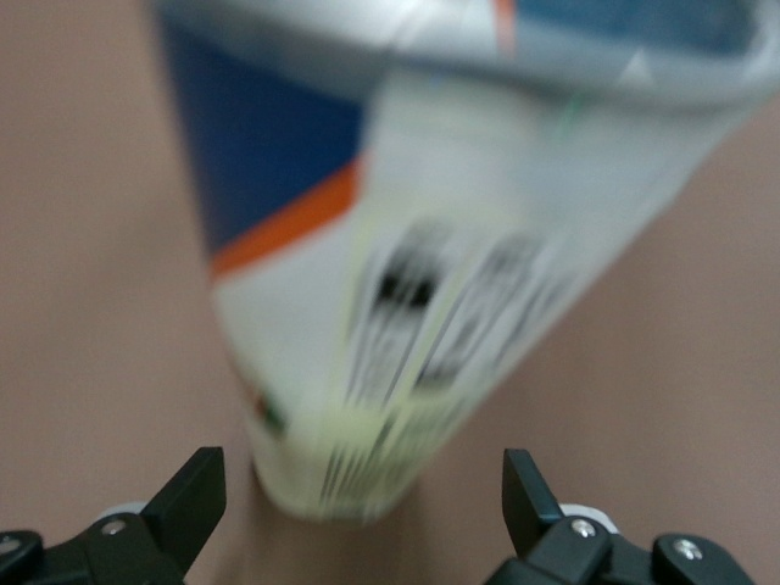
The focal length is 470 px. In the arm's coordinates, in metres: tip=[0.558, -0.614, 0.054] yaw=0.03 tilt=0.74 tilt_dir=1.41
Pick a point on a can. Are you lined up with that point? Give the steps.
Can: pixel (425, 269)
Spot straight below the gripper: (364, 476)
Offset right in the picture ≈ -0.001 m
Offset up in the picture ≈ 0.005 m
Picture right, in the arm's axes = (cos(yaw), sin(yaw)) = (cos(0.03), sin(0.03)) = (1.000, 0.030)
Picture up, in the arm's axes = (-sin(yaw), cos(yaw)) = (-0.030, 1.000)
Move = offset right × picture right + offset up × picture up = -0.001 × (1.000, 0.030) + 0.005 × (-0.030, 1.000) = (-0.001, 0.005) m
Target = tip + move = (0.558, -0.614) + (-0.001, 0.005) = (0.557, -0.609) m
Distance to move = √((-0.001)² + 0.005²) = 0.005 m
Lined up (within 0.02 m)? 0.005 < 0.02, so yes
